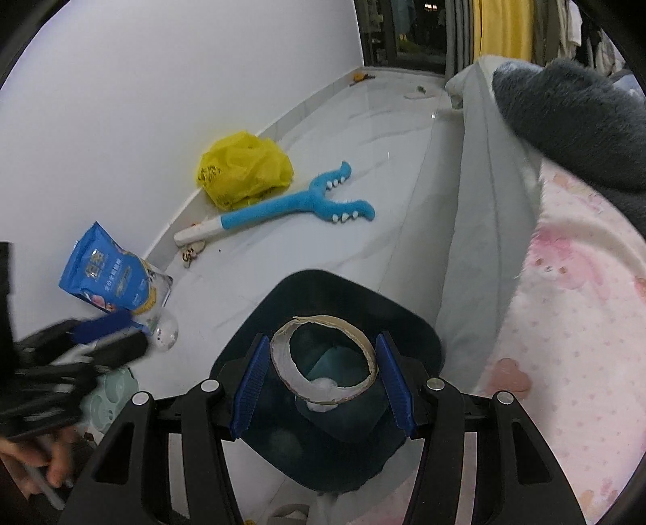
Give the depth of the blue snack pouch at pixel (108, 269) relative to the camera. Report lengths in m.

0.50 m.

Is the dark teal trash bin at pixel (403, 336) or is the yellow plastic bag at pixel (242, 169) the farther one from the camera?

The yellow plastic bag.

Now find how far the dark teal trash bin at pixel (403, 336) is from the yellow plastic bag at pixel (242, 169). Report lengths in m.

0.71 m.

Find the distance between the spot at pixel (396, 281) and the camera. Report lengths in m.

0.59 m.

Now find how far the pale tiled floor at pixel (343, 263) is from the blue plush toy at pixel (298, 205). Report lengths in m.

0.24 m.

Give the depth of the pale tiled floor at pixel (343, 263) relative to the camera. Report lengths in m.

0.64 m.

